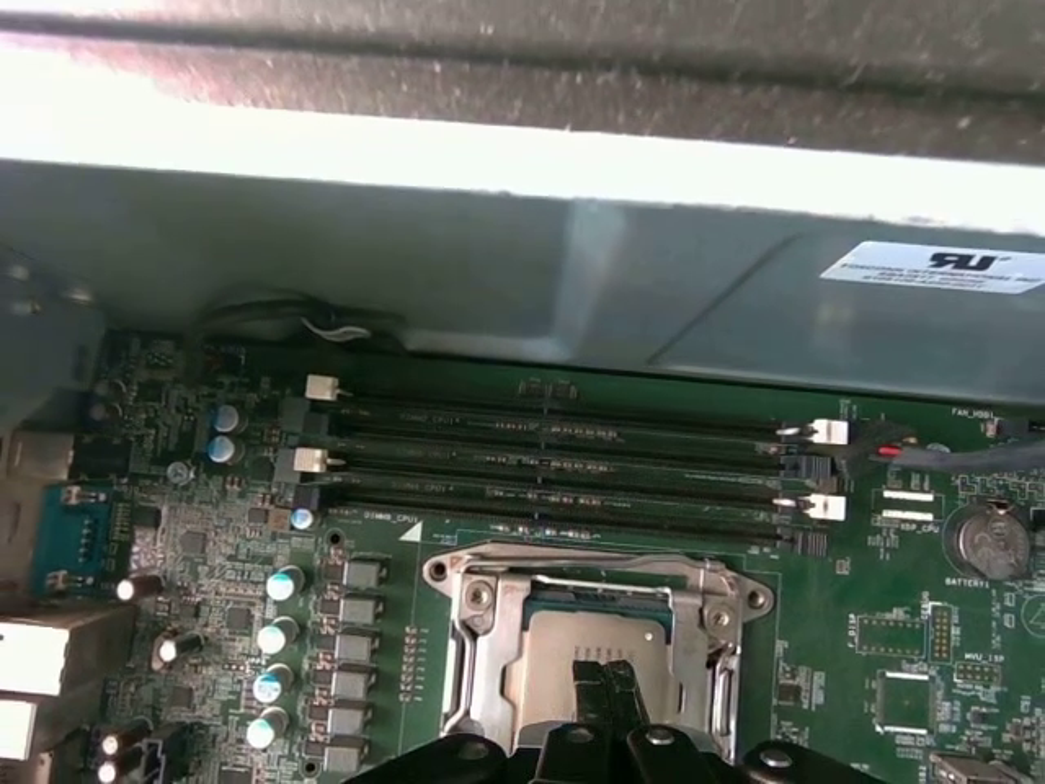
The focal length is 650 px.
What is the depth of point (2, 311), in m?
0.133
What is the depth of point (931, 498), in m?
0.192
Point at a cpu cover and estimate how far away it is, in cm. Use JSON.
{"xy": [591, 575], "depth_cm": 18.9}
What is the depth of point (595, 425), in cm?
19.4
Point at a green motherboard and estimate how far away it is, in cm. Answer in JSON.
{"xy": [198, 541], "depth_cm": 19.4}
